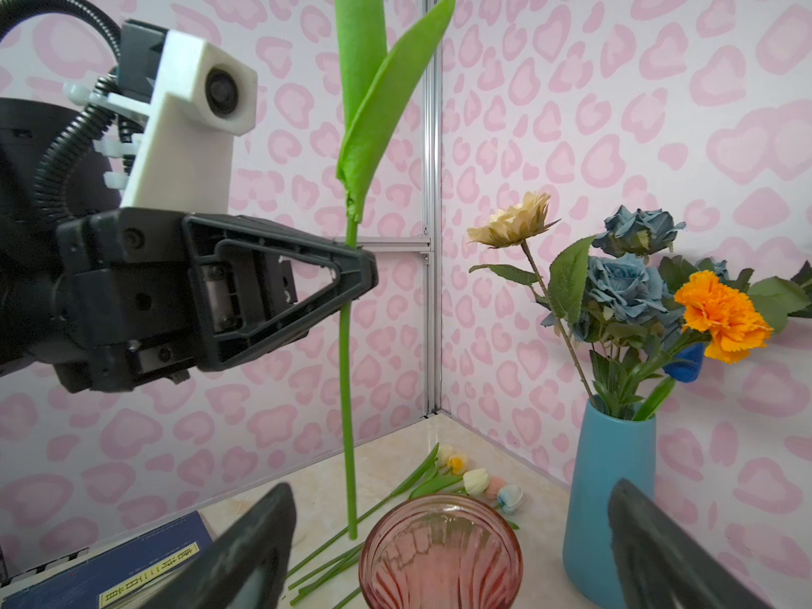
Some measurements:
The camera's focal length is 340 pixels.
If the blue vase at (616, 445) is nudged a bit to the left in the camera view, does the horizontal gap between it and the pink vase at (454, 544) shrink? Format: JSON -> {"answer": "yes"}
From the camera's angle, does the blue vase at (616, 445) head right if it's pushed at the pink vase at (454, 544)? Format: JSON -> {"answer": "no"}
